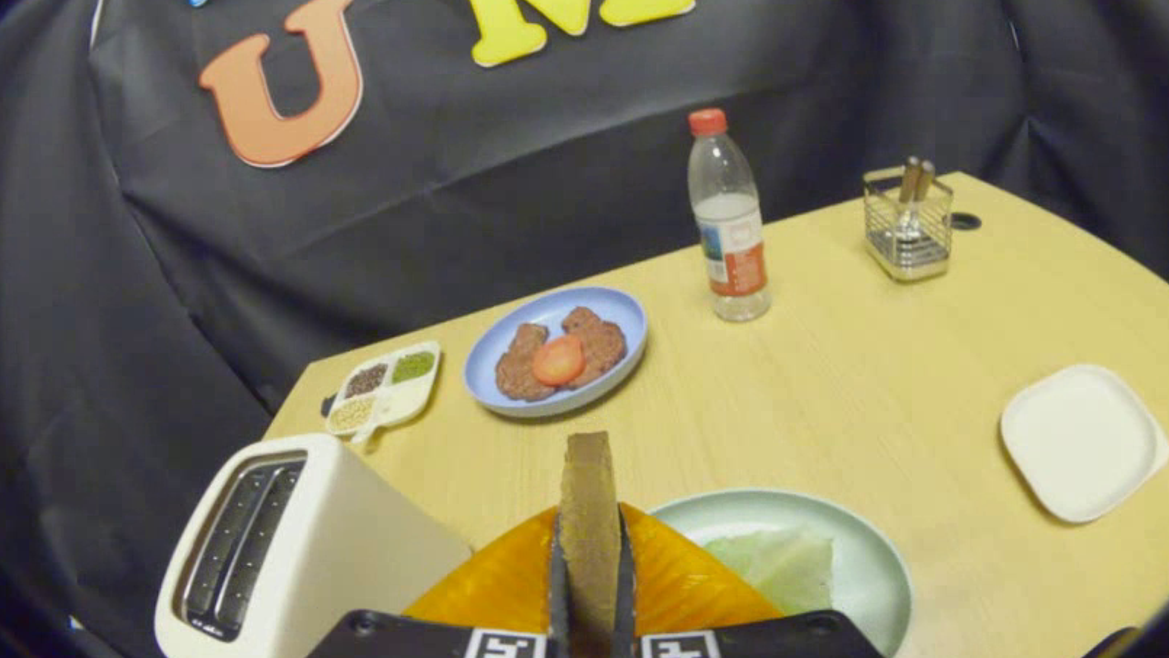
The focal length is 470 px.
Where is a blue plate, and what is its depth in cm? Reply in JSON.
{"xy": [616, 307], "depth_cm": 54.2}
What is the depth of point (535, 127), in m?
0.68
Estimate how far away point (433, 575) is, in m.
0.22
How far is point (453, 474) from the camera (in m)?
0.39
